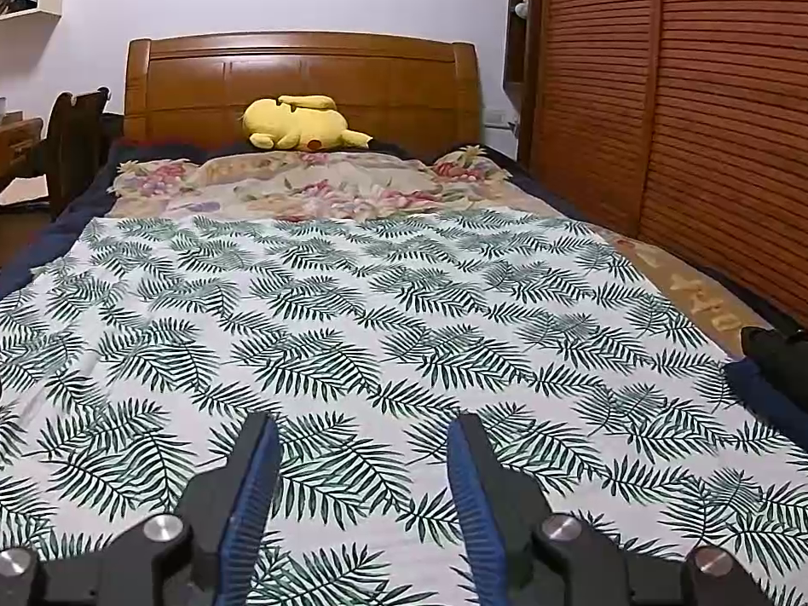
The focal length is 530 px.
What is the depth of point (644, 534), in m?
0.385
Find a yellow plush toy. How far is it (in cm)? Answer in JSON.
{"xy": [302, 122], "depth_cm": 181.3}
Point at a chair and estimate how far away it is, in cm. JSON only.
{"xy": [77, 144], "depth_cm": 136.3}
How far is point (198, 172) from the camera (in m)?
1.643
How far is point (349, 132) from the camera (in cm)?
188.3
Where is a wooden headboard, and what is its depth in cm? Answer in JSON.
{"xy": [302, 75], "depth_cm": 193.2}
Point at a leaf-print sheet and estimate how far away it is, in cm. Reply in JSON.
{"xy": [335, 340], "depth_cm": 73.2}
